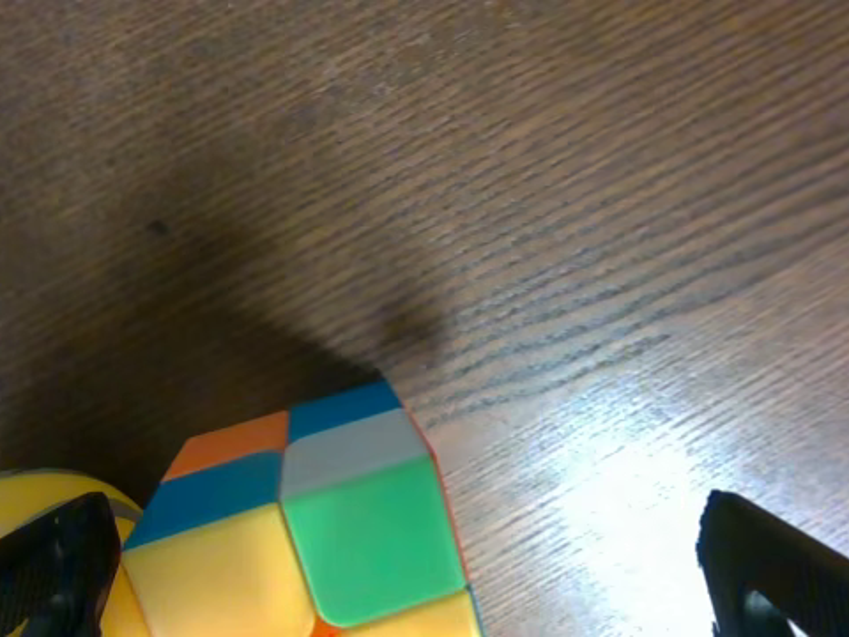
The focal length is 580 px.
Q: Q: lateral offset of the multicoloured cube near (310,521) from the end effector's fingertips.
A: 1.2cm to the left
